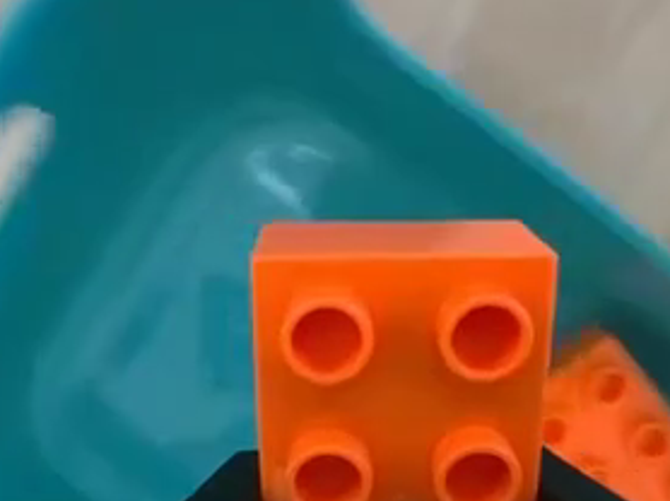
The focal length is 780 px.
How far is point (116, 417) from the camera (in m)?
0.208
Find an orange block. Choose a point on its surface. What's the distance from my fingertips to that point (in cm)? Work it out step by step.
Where the fingertips would meet: pixel (389, 493), depth: about 11.0 cm
Orange block: pixel (396, 437), depth: about 8.9 cm
Forward = object depth - fingertip depth = 8.9 - 11.0 = -2.1 cm
Right of the fingertips: about -0.1 cm
Down from the fingertips: about -1.0 cm
Straight-line distance = sqrt(forward^2 + right^2 + down^2) = sqrt((-2.1)^2 + (-0.1)^2 + (-1.0)^2) = 2.3 cm
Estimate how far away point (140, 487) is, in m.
0.210
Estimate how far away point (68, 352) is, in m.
0.205
